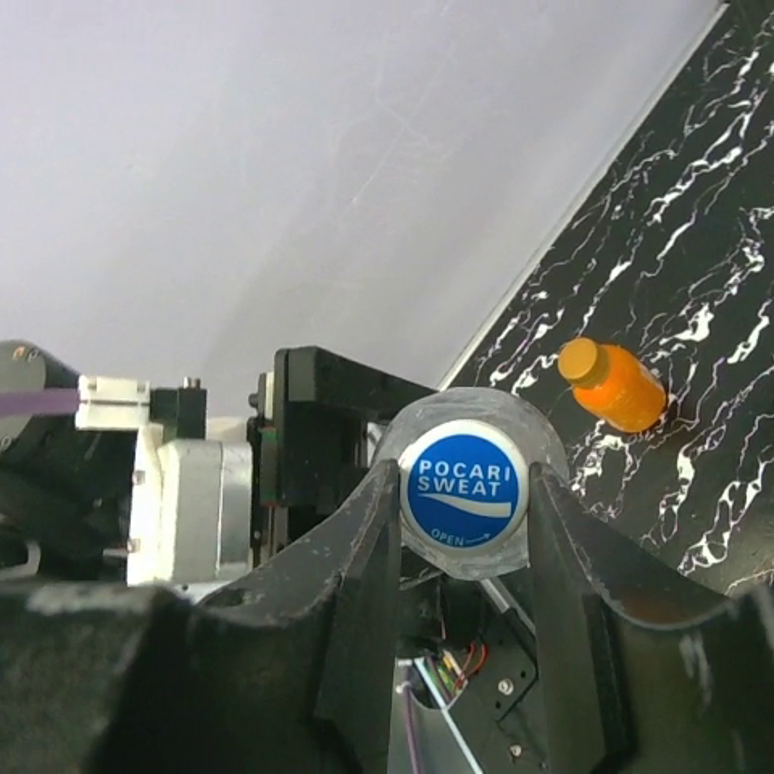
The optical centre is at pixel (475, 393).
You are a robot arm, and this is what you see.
- With axes x right, y down, z forward, give the vector in m that goes from the camera to the orange-coloured bottle.
= (0.115, -0.012, 0.542)
